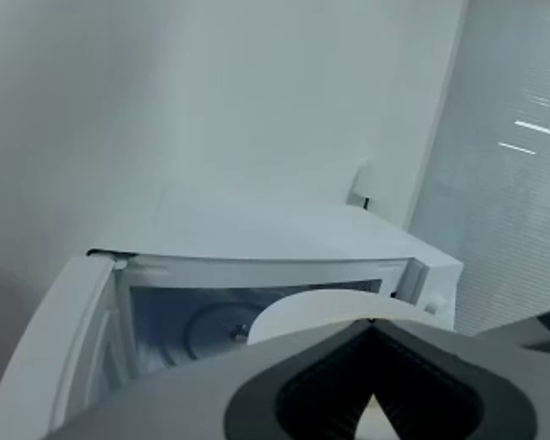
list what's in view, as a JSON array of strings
["microwave", "round white object", "gripper", "white wall", "striped grey panel"]

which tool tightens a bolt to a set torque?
a torque wrench

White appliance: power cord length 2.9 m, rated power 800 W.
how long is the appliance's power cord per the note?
The power cord is 2.9 m long.

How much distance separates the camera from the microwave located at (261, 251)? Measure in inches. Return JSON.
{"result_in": 10.2}

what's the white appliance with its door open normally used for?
It's used for heating up food.

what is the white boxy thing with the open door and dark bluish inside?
It's a microwave.

